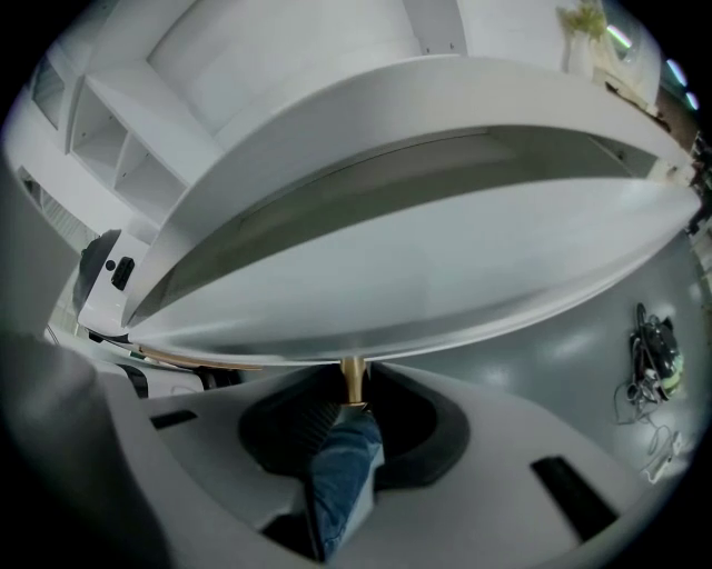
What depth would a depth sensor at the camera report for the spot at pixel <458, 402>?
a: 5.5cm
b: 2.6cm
a

